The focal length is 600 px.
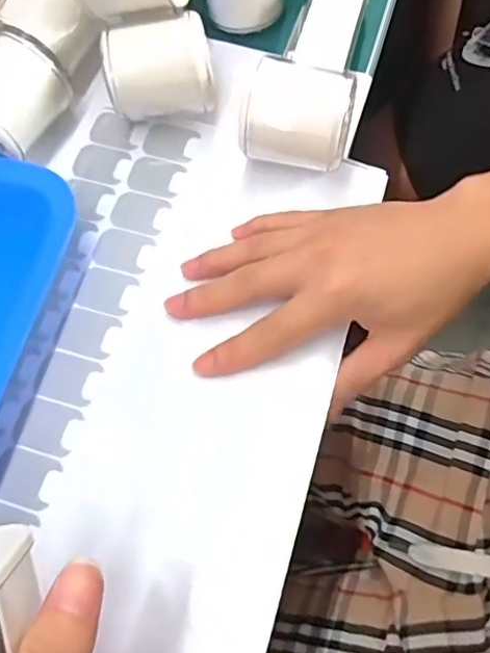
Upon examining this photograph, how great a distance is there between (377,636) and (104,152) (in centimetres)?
38.4

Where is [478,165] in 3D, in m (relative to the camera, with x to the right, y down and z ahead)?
(0.235, -0.163, 0.585)

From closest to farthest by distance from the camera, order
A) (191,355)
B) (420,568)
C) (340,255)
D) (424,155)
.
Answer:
1. (340,255)
2. (191,355)
3. (420,568)
4. (424,155)

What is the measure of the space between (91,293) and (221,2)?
0.214 m

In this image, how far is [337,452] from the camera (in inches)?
19.34

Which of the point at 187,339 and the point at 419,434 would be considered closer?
the point at 187,339

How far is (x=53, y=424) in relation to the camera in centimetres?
31.8

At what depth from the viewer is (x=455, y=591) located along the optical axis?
41.1 centimetres

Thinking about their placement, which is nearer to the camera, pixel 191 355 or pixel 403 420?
pixel 191 355

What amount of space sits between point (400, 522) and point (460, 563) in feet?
0.190

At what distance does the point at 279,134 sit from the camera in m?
0.329

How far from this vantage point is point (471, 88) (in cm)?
59.1

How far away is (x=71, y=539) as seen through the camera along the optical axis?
0.973ft

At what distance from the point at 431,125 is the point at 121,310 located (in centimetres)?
42.9

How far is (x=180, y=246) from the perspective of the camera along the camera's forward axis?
1.131ft

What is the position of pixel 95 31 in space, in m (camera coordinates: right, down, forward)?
(-0.092, -0.180, 0.357)

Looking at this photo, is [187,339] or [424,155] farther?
[424,155]

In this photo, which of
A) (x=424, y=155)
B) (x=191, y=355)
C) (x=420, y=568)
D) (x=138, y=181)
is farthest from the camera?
(x=424, y=155)

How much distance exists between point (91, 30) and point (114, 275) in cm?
15.2

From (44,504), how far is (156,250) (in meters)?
0.145

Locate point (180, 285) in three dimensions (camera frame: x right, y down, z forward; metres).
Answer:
(-0.036, -0.023, 0.334)

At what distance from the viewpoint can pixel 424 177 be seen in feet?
1.992

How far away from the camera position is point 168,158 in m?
0.368
